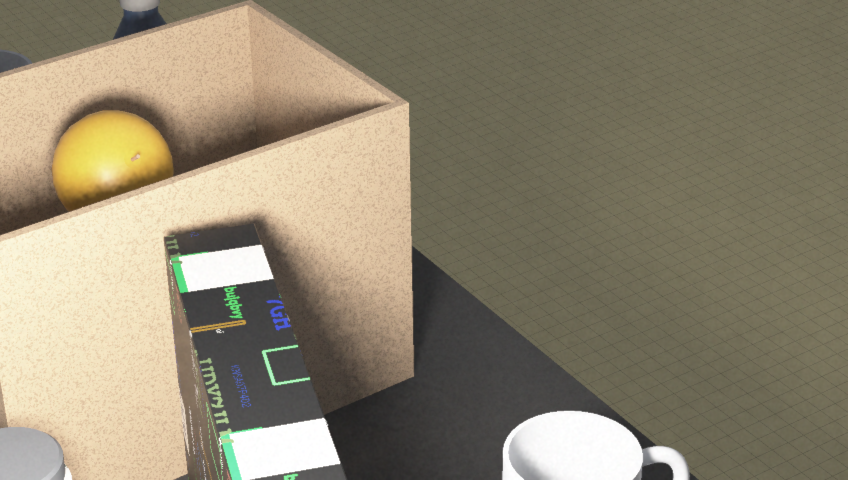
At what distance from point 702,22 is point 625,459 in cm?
237.9

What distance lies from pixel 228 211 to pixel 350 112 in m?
0.14

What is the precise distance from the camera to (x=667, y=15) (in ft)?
11.28

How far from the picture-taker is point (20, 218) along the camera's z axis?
50.80 inches

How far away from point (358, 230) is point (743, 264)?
1.58 metres

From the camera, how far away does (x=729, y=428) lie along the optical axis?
93.57 inches

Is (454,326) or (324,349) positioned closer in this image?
(324,349)

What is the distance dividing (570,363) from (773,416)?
0.932ft

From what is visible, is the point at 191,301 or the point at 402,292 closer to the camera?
the point at 191,301

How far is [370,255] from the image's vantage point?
1234 millimetres

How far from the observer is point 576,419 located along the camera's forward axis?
3.723 ft

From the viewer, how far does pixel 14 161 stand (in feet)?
4.16

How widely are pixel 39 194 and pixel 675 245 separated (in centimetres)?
160.0

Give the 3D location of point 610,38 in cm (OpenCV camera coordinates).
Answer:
(34.1, -36.8, 335.7)

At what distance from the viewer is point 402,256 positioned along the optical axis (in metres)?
1.25

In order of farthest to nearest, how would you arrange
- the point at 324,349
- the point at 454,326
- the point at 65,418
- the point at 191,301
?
the point at 454,326, the point at 324,349, the point at 65,418, the point at 191,301

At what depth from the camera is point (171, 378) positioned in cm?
117.7

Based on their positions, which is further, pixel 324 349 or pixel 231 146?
pixel 231 146

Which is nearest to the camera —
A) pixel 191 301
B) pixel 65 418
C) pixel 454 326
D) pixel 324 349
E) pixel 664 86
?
pixel 191 301

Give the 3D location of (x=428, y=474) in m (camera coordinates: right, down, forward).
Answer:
(0.003, 0.156, 1.218)

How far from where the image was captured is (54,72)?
4.118 feet

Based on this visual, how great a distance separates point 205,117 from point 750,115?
1.89 m

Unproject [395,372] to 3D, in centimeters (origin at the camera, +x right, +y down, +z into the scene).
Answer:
(-2.0, 9.4, 129.8)
